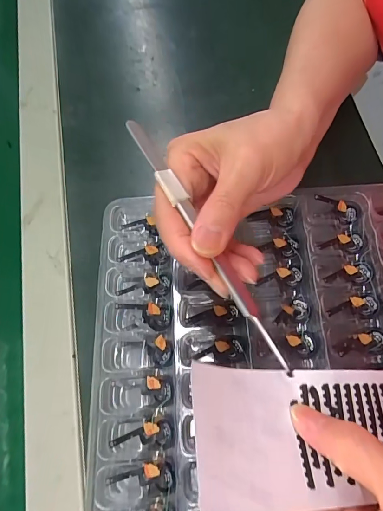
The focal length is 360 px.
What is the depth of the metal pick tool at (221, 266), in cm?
19.1
